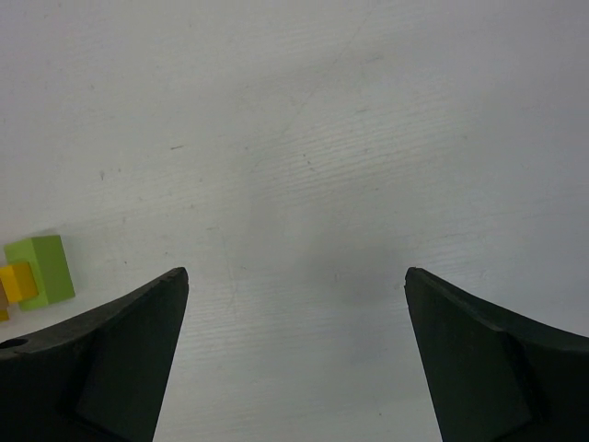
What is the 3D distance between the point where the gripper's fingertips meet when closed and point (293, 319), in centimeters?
10.7

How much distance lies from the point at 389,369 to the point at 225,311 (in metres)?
0.12

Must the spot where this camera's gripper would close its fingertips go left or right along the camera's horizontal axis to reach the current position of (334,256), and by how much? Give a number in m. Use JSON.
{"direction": "right", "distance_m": 0.023}

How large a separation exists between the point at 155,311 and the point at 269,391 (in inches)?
6.41

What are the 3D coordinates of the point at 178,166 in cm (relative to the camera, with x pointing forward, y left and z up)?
(25.4, 8.7, 4.3)

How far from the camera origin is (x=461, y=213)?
22.6cm

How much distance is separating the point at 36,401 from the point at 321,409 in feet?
0.70

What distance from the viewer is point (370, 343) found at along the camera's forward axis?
23.8cm

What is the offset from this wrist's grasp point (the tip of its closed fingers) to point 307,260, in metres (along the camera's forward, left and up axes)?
(0.093, -0.005, -0.004)

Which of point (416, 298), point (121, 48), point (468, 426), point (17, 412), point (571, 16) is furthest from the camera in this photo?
point (121, 48)

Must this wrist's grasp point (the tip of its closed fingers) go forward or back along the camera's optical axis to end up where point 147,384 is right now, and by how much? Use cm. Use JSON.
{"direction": "back", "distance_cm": 3.9}

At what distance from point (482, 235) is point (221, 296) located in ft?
0.58

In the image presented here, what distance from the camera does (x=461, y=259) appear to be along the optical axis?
0.23m

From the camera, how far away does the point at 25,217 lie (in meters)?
0.28

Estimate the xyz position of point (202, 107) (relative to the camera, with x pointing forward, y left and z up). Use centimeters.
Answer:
(24.9, 6.9, 8.2)

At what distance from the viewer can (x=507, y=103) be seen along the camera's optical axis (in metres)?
0.22

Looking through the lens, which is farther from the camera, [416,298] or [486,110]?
[486,110]

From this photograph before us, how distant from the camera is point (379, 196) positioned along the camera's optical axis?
0.23m

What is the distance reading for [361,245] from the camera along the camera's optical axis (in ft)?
0.78

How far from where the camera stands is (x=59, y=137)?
0.877 feet

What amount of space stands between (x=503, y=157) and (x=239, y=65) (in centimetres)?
18.0

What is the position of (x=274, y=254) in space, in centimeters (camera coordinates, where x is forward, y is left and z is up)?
(24.6, 1.8, -1.9)

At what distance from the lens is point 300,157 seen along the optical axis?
0.788ft

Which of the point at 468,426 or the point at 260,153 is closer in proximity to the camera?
the point at 468,426

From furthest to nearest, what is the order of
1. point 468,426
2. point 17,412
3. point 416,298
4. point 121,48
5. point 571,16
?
point 121,48 → point 571,16 → point 416,298 → point 468,426 → point 17,412

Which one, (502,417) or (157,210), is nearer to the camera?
(502,417)

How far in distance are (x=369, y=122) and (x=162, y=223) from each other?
15.9 cm
